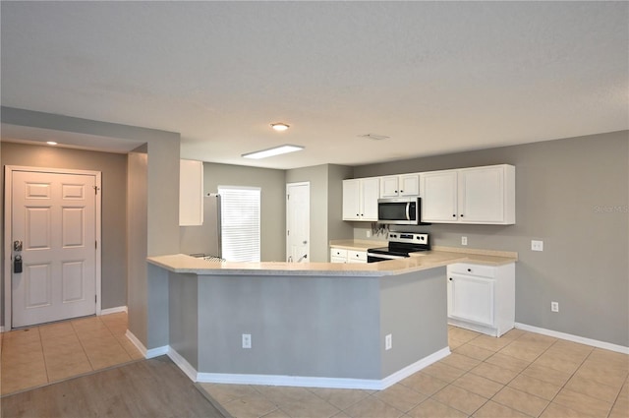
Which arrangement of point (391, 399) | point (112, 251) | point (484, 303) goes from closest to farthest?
point (391, 399), point (484, 303), point (112, 251)

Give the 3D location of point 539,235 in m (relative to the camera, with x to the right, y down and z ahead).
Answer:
(2.77, 0.33, 4.26)

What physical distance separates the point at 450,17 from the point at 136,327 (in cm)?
409

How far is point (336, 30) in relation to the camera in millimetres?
1651

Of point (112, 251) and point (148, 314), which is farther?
point (112, 251)

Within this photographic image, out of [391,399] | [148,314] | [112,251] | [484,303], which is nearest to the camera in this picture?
[391,399]

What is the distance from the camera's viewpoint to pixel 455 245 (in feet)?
16.7

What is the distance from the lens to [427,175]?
5105 mm

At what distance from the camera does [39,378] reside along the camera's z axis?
10.1 ft

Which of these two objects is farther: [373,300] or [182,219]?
[182,219]

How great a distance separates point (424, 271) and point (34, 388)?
11.6 ft

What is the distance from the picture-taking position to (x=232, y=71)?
2.12m

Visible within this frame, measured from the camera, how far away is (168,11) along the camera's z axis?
1.49 metres

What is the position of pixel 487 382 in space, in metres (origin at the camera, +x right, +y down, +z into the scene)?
(1.51, 1.51, 3.01)

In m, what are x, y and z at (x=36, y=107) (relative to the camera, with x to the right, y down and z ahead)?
(-2.27, -0.83, 2.83)

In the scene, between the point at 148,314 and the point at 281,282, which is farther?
the point at 148,314

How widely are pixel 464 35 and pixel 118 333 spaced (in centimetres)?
460

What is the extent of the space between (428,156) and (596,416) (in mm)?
3677

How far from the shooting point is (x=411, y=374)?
3117 millimetres

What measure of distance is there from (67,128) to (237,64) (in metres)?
2.07

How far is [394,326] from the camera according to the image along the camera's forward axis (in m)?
3.00

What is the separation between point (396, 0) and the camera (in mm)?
1424

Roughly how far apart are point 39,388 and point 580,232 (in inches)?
220
